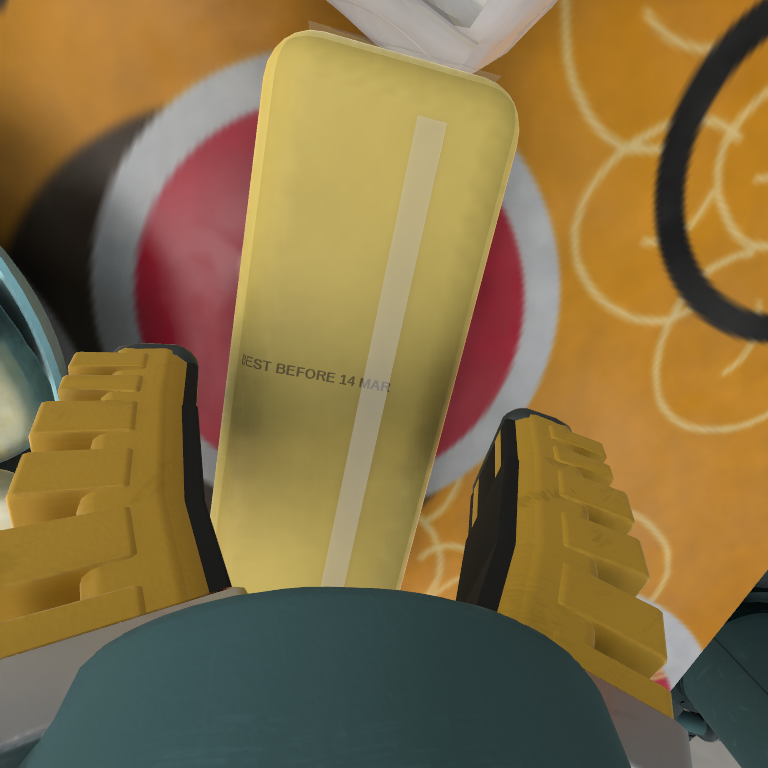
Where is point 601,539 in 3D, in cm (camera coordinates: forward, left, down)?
(8.3, -3.9, 2.8)

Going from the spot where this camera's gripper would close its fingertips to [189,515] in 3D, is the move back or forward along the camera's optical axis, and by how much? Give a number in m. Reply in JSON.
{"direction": "back", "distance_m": 0.046}

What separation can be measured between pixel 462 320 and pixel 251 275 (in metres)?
0.057

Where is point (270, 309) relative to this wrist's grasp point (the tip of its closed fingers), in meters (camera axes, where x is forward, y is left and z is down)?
(0.001, 0.020, -0.035)

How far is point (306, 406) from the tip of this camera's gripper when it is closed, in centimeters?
1.8

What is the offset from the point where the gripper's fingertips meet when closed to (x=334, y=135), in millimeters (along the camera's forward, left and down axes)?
(-9, 2, -73)

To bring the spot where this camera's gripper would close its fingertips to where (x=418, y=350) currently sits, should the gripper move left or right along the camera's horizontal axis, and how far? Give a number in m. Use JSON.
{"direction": "right", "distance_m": 0.018}

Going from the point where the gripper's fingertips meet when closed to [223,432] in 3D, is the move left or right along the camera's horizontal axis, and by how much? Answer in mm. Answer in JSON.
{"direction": "left", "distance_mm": 37}

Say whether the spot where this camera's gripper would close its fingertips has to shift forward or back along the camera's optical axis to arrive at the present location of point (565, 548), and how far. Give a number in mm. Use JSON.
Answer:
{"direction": "back", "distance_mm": 37}

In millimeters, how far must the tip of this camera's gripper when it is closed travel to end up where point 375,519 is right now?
34

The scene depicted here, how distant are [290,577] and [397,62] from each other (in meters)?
0.141

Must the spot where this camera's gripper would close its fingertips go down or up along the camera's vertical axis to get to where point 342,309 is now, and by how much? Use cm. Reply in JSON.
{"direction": "up", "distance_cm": 3.5}

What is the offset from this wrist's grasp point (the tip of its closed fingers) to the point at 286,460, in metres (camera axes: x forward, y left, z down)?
(0.013, 0.018, 0.006)

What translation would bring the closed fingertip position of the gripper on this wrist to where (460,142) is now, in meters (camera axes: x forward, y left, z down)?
(-0.006, -0.027, -0.073)

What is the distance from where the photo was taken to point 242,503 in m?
0.133

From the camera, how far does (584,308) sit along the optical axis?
7.50 inches

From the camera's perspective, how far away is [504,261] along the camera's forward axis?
0.182m

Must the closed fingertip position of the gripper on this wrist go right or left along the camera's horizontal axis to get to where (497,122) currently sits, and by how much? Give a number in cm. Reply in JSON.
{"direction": "right", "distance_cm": 3.6}

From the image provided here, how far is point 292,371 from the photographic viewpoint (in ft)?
0.404

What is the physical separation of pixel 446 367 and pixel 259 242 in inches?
2.31
